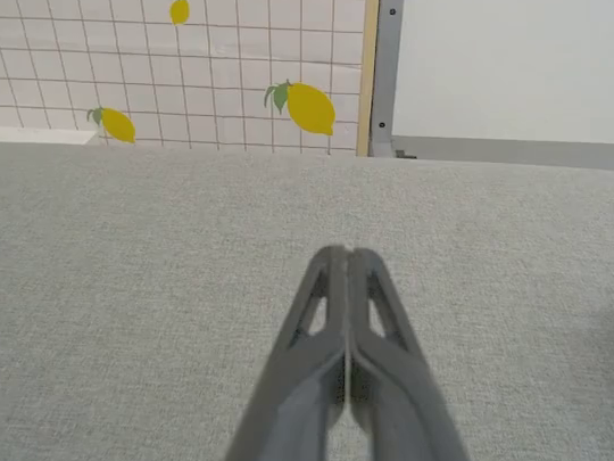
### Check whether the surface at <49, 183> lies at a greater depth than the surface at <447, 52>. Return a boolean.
False

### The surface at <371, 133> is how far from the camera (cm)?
The camera is 108.6 cm from the surface at <371, 133>.

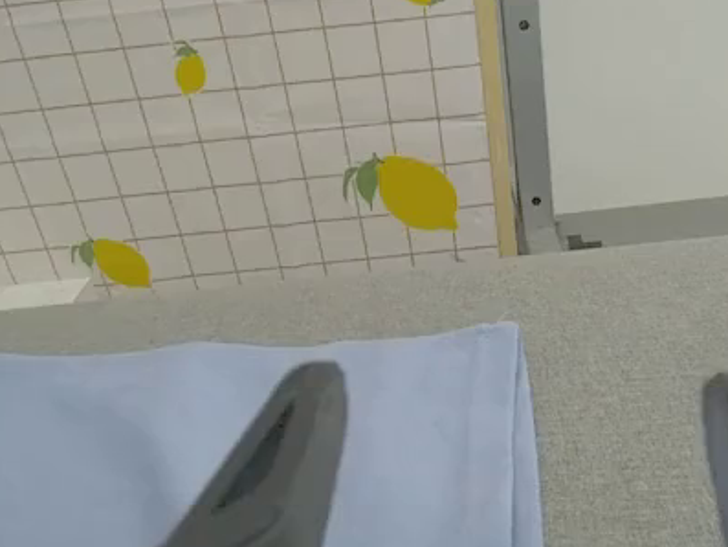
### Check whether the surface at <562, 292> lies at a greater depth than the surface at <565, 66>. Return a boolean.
False

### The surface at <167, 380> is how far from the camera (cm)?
The camera is 38.9 cm from the surface at <167, 380>.

